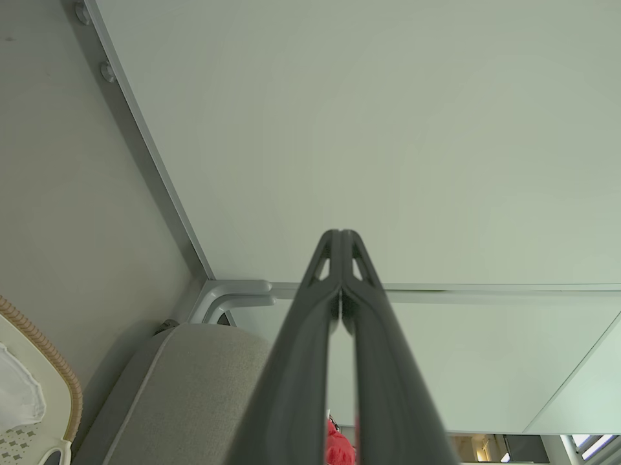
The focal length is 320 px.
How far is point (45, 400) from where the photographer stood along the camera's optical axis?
40.1cm

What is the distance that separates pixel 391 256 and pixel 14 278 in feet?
2.376

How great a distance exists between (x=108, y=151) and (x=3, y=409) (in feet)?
1.647

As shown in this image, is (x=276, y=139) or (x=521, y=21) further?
(x=276, y=139)

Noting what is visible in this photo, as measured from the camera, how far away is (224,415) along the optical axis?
55.0 centimetres

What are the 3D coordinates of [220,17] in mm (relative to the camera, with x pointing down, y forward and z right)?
(-358, 531, -147)

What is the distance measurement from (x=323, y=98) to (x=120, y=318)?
625 mm

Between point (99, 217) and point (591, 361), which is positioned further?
point (591, 361)

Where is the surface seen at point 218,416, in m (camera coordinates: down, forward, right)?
(0.330, 0.549, -0.164)

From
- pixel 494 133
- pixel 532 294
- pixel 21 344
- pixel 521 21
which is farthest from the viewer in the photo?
pixel 532 294

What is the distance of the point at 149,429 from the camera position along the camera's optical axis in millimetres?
543

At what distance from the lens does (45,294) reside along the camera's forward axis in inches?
20.87

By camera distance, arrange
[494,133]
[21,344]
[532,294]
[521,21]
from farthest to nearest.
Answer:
[532,294]
[494,133]
[521,21]
[21,344]

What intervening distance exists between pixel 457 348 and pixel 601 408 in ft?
2.225

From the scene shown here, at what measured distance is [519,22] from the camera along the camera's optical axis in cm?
46.9

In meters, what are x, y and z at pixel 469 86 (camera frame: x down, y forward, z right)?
(-0.260, 0.538, 0.282)

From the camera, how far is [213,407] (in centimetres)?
56.2

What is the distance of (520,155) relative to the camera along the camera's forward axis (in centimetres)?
59.0

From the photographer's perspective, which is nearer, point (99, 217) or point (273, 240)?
point (99, 217)

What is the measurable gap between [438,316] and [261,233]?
51.3 centimetres

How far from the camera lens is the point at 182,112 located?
63.1cm

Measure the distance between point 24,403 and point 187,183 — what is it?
0.477m

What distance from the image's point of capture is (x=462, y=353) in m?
0.874
